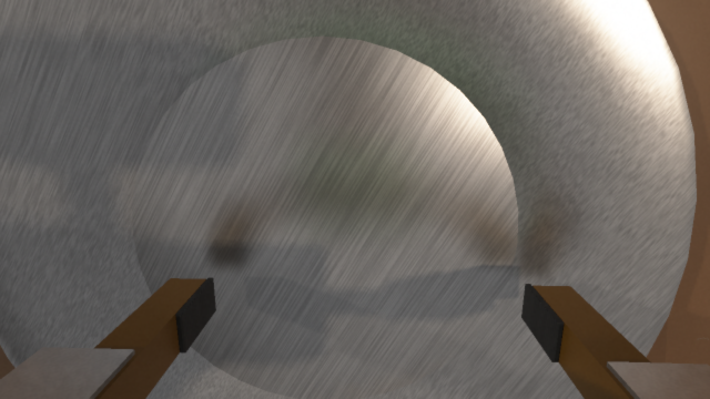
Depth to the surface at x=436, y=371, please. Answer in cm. 16.8cm
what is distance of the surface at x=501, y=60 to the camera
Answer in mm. 131mm
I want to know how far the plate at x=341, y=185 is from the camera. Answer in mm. 148mm
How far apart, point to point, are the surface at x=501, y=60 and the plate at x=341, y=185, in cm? 6.7cm
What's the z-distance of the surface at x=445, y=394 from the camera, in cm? 16.8cm
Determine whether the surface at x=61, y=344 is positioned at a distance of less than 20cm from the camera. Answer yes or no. yes
